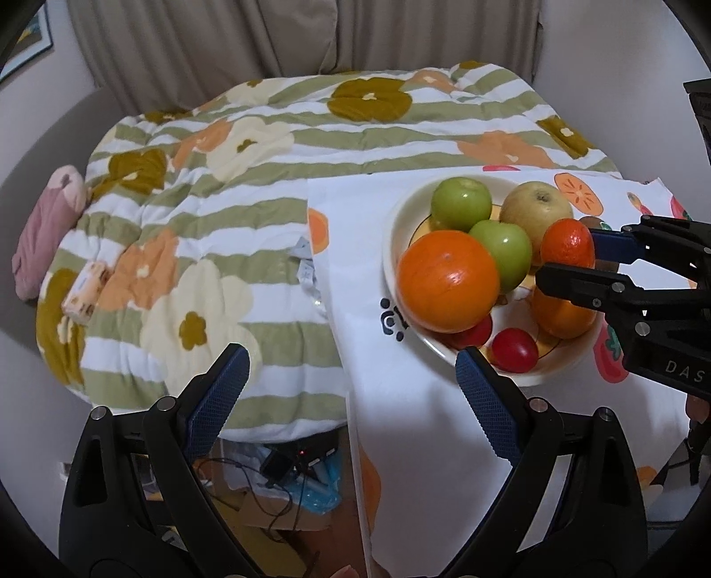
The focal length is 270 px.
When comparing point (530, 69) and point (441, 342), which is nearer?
point (441, 342)

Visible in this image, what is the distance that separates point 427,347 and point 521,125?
80.3 cm

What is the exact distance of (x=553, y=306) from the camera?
5.85 inches

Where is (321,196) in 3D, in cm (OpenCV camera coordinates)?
(-3.3, -8.0, 28.1)

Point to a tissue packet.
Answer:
[85, 291]

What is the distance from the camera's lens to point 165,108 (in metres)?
0.899

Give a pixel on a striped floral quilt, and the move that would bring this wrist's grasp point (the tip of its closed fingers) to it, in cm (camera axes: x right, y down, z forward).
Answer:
(222, 200), offset (-30.7, -20.3, 44.7)

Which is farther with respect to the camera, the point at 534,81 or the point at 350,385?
the point at 534,81

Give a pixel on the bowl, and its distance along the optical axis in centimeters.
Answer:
(391, 249), 19.4 centimeters

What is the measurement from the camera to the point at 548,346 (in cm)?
16.6

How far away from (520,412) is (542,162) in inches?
29.39

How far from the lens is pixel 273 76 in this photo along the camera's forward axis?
2.969 ft

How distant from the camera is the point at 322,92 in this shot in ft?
2.597

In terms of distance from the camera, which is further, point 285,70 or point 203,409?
point 285,70

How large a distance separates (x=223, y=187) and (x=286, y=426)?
1.836 ft

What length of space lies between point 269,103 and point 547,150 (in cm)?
95.3

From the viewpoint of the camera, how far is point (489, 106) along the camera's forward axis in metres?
0.655

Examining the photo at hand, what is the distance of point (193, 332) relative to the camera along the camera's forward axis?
40.7 cm

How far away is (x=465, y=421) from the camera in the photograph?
15.4 centimetres

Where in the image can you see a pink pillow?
(40,231)

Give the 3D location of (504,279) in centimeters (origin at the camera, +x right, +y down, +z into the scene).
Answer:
(10.2, 0.5, 16.6)
